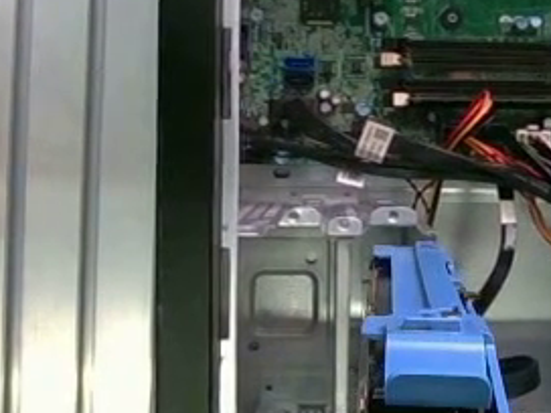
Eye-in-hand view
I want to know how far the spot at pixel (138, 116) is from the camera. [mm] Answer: 447
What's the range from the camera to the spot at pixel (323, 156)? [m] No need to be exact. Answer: 0.37
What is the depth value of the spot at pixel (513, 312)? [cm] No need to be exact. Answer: 45
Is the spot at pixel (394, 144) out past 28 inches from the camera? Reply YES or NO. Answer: NO
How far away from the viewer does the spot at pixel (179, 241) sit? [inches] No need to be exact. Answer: 11
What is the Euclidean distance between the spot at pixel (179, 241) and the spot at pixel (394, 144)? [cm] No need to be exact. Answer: 12
